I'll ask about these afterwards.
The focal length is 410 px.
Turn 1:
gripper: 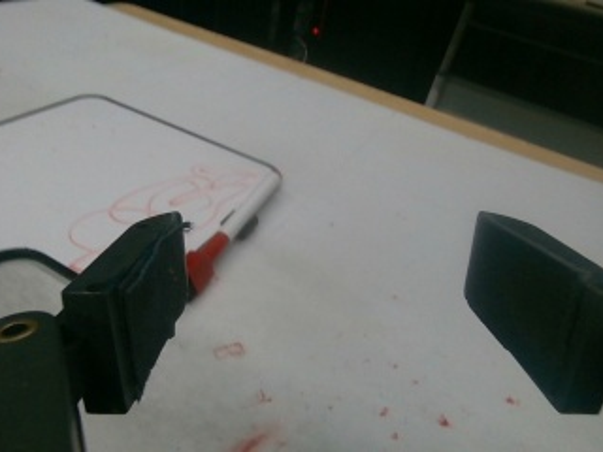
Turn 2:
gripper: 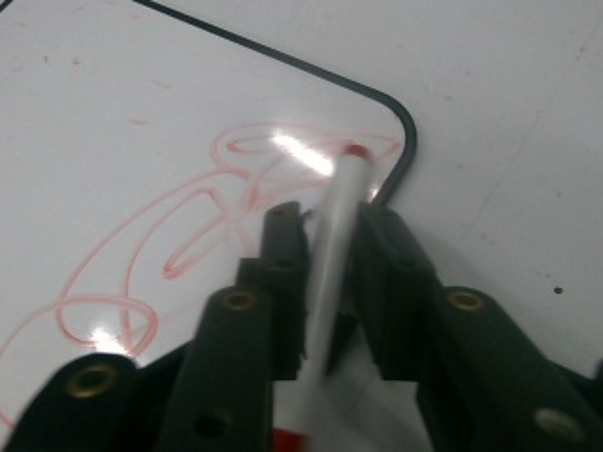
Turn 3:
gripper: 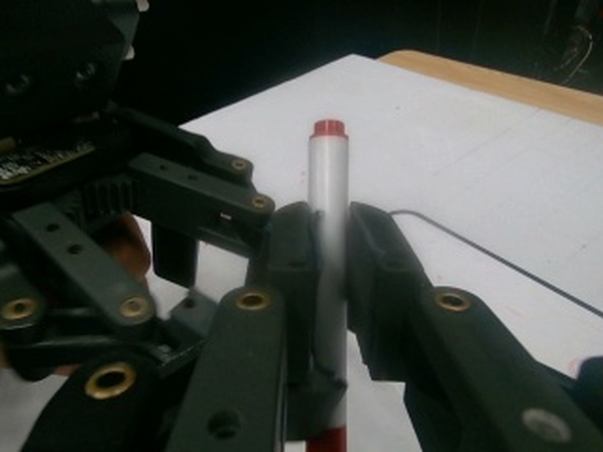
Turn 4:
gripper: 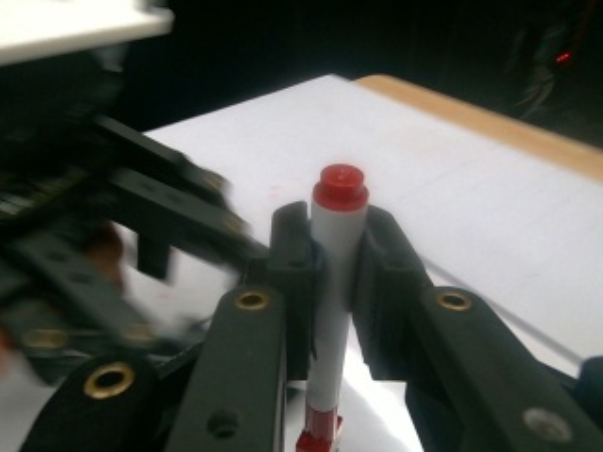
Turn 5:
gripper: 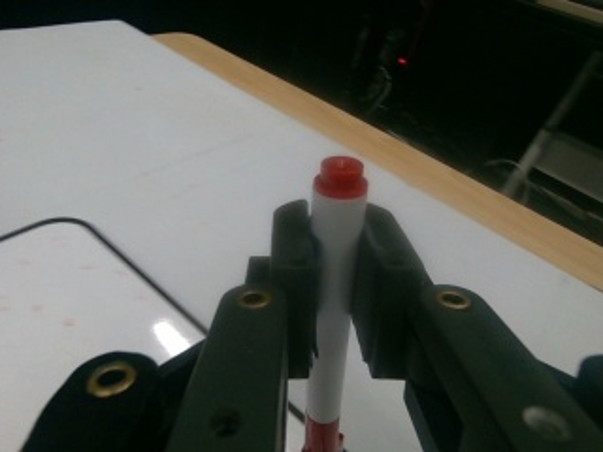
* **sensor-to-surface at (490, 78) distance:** 1.48 meters.
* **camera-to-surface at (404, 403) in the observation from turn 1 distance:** 0.19 meters.
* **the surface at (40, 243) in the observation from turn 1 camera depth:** 0.22 meters.
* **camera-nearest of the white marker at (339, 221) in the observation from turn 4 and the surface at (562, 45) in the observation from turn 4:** The white marker at (339, 221) in the observation from turn 4.
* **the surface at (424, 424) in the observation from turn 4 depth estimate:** 0.07 meters.
